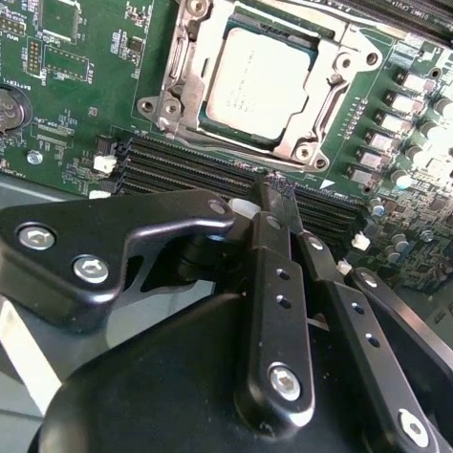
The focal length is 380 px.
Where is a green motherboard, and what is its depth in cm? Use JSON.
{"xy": [79, 80], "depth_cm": 18.1}
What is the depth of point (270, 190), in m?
0.146
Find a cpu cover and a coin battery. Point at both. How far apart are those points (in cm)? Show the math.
Cpu cover: pixel (314, 151), depth: about 19.4 cm
Coin battery: pixel (2, 106), depth: about 18.2 cm
Gap across the image: about 15.5 cm
Depth gap = 19.4 - 18.2 = 1.2 cm
Straight-line distance = sqrt(gap across the image^2 + depth gap^2) = sqrt(15.5^2 + 1.2^2) = 15.5 cm
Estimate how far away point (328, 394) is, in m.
0.074
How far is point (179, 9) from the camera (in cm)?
16.3
